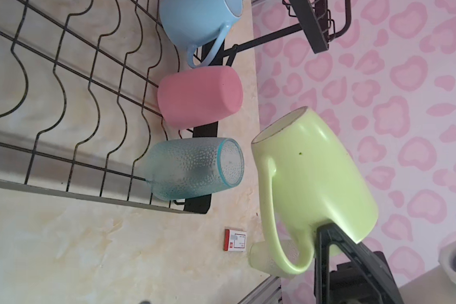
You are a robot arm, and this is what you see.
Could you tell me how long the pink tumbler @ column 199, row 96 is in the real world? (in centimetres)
12.2 centimeters
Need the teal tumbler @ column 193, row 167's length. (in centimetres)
13.4 centimeters
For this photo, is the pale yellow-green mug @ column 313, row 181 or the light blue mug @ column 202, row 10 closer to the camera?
the pale yellow-green mug
